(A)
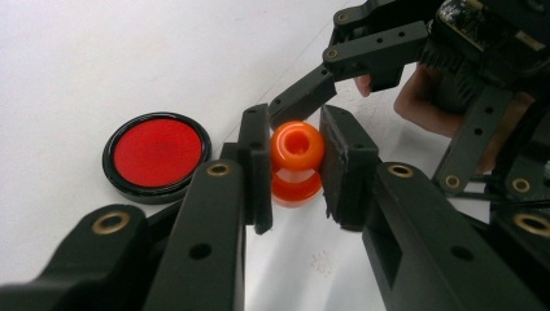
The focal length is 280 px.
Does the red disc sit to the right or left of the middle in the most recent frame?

Left.

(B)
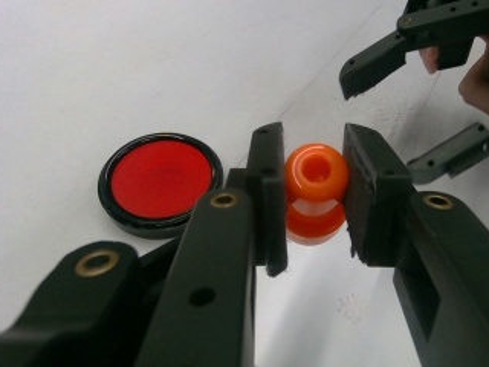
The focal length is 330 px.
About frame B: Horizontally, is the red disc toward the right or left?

Left.

